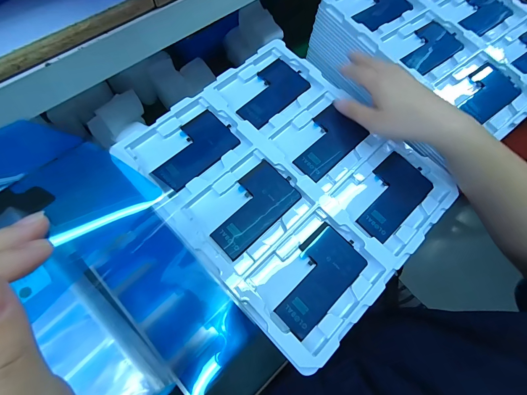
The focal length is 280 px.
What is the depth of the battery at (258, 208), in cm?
31.8
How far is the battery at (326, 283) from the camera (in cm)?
29.6
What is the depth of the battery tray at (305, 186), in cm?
33.2
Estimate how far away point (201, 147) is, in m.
0.334
